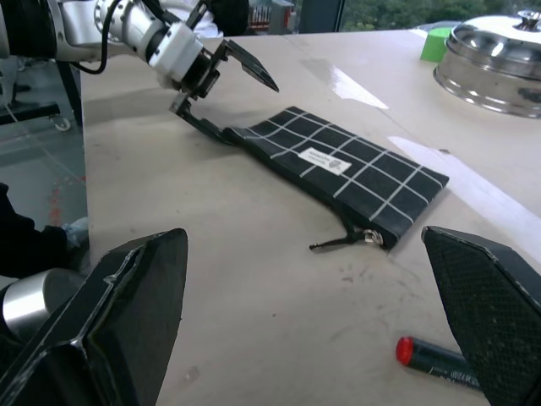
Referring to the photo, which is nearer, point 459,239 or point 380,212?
point 459,239

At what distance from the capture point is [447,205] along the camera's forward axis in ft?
1.09

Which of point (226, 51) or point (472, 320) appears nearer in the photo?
point (472, 320)

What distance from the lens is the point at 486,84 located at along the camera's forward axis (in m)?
0.52

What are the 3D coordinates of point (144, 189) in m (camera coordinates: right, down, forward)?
(-0.117, -0.014, 0.321)

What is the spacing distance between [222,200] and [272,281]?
10.0 cm

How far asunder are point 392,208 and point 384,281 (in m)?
0.07

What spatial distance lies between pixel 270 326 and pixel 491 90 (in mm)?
527

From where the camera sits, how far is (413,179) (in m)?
0.34

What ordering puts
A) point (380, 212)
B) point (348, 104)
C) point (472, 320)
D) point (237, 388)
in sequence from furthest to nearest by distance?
point (348, 104)
point (380, 212)
point (237, 388)
point (472, 320)

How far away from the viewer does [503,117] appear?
506mm

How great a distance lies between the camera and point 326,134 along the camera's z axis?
1.297 feet

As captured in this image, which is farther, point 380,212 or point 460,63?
point 460,63

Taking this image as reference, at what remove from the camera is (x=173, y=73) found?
330 millimetres

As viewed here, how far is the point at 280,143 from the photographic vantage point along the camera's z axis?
378mm

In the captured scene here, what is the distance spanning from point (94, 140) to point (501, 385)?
0.40 m

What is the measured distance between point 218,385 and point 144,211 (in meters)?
0.17

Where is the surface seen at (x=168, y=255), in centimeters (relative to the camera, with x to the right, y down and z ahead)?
(-2.4, 1.3, 8.4)

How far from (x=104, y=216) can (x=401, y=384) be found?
0.26 metres

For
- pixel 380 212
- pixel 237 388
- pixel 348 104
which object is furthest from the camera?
pixel 348 104

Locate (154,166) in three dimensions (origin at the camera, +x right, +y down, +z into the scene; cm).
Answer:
(-11.6, -3.9, 34.7)

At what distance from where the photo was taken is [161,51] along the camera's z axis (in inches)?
12.47

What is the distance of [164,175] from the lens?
33.6 cm
